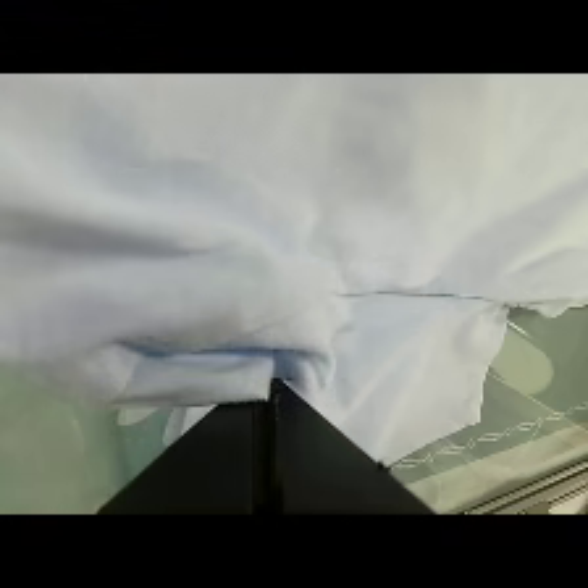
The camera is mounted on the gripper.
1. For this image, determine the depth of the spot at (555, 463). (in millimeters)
Roughly 445 mm
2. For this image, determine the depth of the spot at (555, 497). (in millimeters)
Roughly 482 mm
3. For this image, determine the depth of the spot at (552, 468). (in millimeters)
Roughly 452 mm
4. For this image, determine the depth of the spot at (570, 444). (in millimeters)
Roughly 440 mm
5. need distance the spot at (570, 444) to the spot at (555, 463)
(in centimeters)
Roughly 1.7 cm
